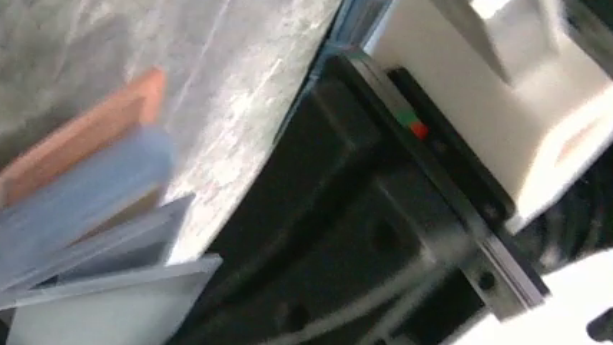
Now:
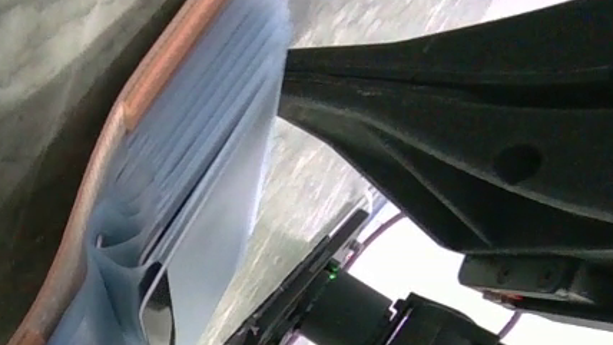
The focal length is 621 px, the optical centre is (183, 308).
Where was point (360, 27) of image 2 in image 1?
[216, 203]
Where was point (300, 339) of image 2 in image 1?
out of view
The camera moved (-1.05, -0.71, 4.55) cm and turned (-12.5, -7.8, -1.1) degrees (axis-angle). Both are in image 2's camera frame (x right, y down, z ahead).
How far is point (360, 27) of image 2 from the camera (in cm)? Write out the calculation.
Match in image 1: (216, 203)
Lens distortion: small
With the camera's turn undone = (216, 203) rotated by (12.5, 7.8, 1.1) degrees = (311, 54)
Parallax in x = 311 − 360 = -49 px
Pixels from centre = 311 − 183 = 128 px
Depth = (focal length × move right − pixels from centre × move ahead) ÷ parallax = (621 × (-1.05) − 128 × 4.55) ÷ (-49) = (-652.05 − 582.4) ÷ (-49) = -1234.45 ÷ (-49) = 25.2 cm
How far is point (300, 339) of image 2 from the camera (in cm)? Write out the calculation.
Match in image 1: out of view, so can't triangulate
Depth ≈ 54.9 cm
